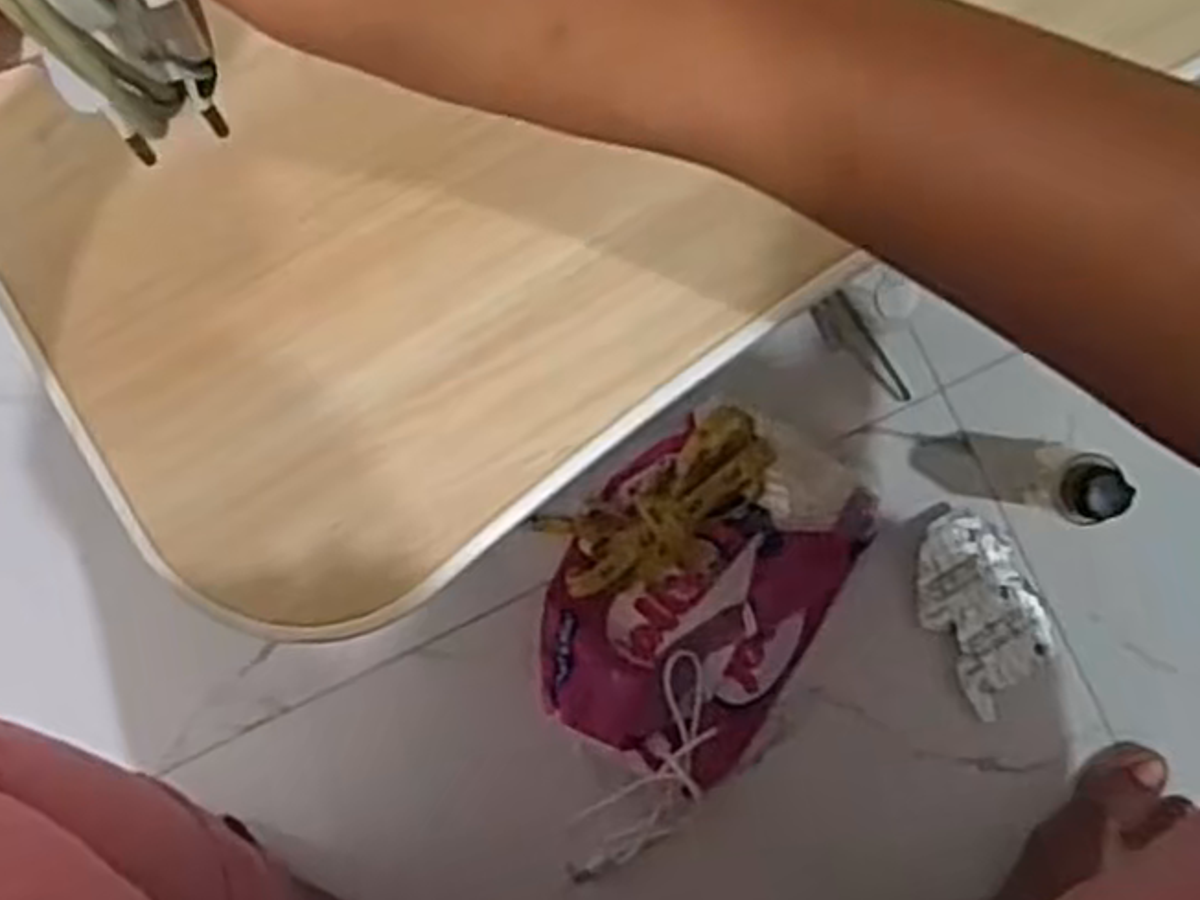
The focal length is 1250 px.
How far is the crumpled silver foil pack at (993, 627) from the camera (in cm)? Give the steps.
Edge pixels: (928, 521), (1023, 681)
True span ≈ 9.1 cm
Span in the image = √((1023 - 928)² + (681 - 521)²) = 186 px
Distance from the camera = focal length · true span / span in the image = 1250 · 9.1 / 186 = 61.2 cm
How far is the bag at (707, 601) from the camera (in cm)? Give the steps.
Edge pixels: (771, 428), (585, 741)
True span ≈ 17.7 cm
Span in the image = √((771 - 585)² + (741 - 428)²) = 364 px
Distance from the camera = focal length · true span / span in the image = 1250 · 17.7 / 364 = 60.8 cm
